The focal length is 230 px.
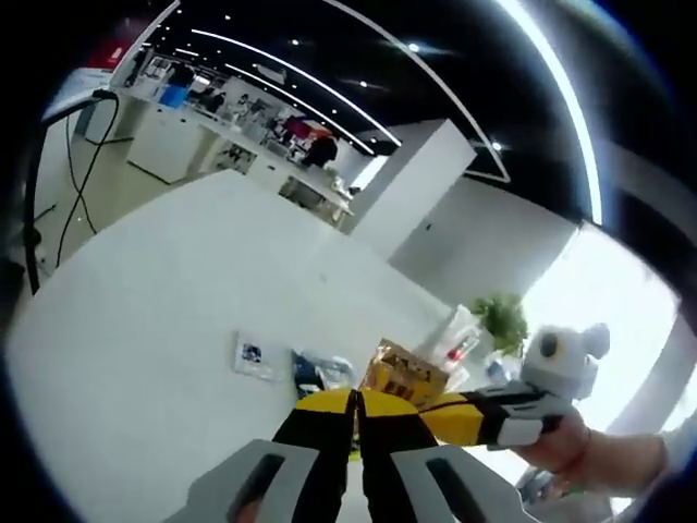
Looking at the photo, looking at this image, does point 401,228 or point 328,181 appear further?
point 328,181

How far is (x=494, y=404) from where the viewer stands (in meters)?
0.130

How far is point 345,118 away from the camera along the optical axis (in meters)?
4.539

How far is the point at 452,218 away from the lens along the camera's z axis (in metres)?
3.187

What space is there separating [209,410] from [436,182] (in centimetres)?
305.4

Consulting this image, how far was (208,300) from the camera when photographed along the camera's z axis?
255mm

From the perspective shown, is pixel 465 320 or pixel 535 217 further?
pixel 535 217

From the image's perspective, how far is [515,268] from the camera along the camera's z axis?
2.168 metres

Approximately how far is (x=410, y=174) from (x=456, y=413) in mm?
2820

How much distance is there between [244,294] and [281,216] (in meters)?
0.480

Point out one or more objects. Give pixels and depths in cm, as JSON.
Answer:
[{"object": "dark sachet", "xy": [315, 373], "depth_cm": 28.1}, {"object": "small white card", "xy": [256, 355], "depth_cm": 24.5}, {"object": "white tube", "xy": [452, 331], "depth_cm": 26.5}, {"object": "white bench", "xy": [163, 317], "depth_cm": 18.4}, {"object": "gold packet", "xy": [405, 374], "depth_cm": 13.0}, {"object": "green plant", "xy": [503, 317], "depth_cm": 93.6}]

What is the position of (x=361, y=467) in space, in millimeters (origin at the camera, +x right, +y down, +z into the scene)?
(3, 208, 199)

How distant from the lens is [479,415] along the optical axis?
0.381 ft

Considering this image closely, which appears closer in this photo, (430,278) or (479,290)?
(479,290)

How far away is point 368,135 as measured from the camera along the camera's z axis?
477.8 cm

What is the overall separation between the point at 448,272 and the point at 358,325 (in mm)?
2719

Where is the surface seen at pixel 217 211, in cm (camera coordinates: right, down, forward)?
(-32.8, -16.7, 44.5)

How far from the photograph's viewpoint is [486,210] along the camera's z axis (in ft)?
9.077
